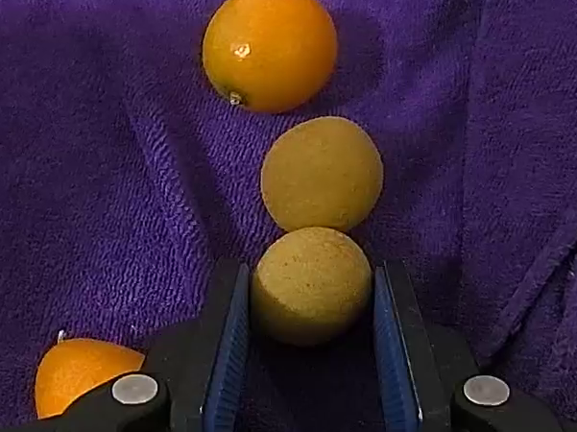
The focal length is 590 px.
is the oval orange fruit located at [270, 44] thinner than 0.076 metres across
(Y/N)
Y
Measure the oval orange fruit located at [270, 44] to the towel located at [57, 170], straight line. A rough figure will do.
0.07 metres
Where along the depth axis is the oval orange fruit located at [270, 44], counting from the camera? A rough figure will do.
0.14 metres
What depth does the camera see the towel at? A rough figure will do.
0.15 metres
